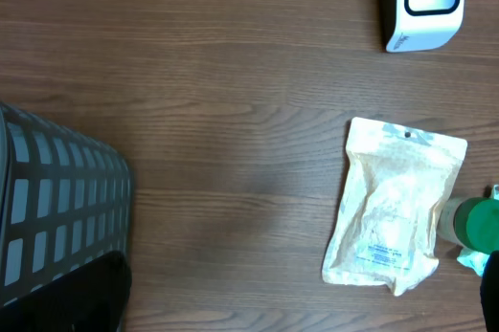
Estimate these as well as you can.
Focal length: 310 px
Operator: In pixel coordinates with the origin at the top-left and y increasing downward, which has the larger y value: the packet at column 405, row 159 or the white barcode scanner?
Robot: the packet
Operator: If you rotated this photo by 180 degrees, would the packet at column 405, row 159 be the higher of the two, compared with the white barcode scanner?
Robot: yes
